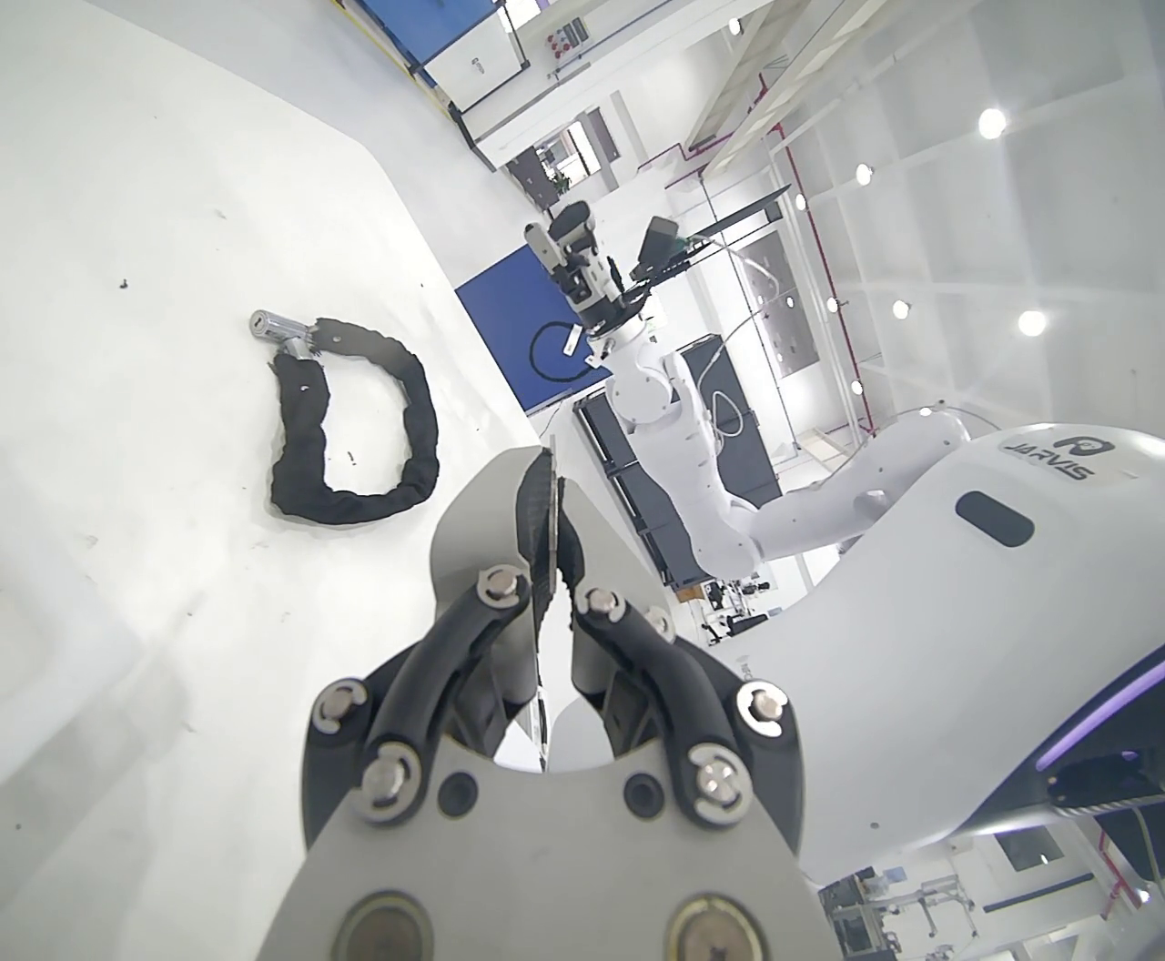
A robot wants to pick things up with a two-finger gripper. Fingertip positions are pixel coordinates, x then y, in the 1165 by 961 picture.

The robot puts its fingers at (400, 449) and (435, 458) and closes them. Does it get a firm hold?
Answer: Yes

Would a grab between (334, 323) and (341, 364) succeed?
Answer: Yes

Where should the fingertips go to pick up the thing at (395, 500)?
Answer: [[334, 316], [347, 372]]

